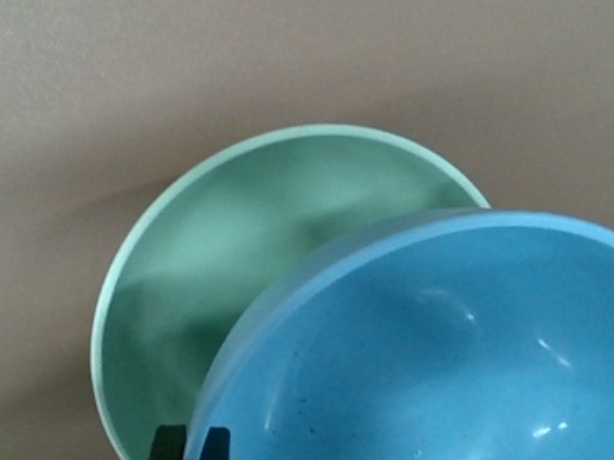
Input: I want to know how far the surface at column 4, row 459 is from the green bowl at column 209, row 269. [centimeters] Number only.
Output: 10.8
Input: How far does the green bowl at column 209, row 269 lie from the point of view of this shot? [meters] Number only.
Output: 0.213
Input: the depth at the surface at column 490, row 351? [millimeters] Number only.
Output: 188
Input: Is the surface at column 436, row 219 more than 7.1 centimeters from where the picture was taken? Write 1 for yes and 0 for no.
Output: 1
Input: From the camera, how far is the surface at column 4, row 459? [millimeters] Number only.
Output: 224
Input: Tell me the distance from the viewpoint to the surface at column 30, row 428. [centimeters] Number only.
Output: 22.4
